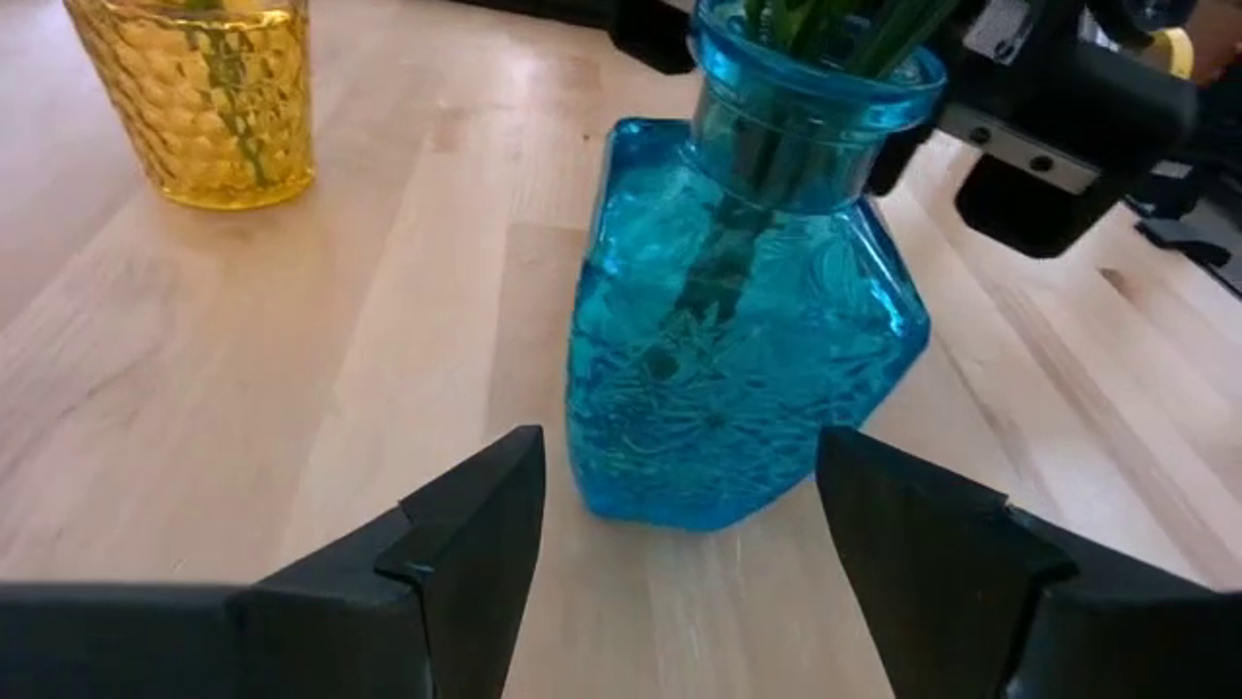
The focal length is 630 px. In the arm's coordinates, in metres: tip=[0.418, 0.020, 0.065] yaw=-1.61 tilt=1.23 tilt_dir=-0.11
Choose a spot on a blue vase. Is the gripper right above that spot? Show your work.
Blue vase: at (738, 332)
Spot straight below the gripper: (613, 651)
Offset right in the image ≈ 0.010 m
Offset up in the image ≈ 0.025 m
Image right, in the arm's axes = (cos(yaw), sin(yaw)) = (cos(-1.61), sin(-1.61)) = (-0.039, -0.999)
Image up, in the arm's axes = (-sin(yaw), cos(yaw)) = (0.999, -0.039)
Move = offset right × image right + offset up × image up = 0.010 × (-0.039, -0.999) + 0.025 × (0.999, -0.039) = (0.025, -0.011) m
Goal = tip + move = (0.418, 0.020) + (0.025, -0.011) = (0.443, 0.009) m
Distance to move = √(0.025² + (-0.011)²) = 0.027 m
Lined up (within 0.02 m)? 0.027 ≥ 0.02, so no
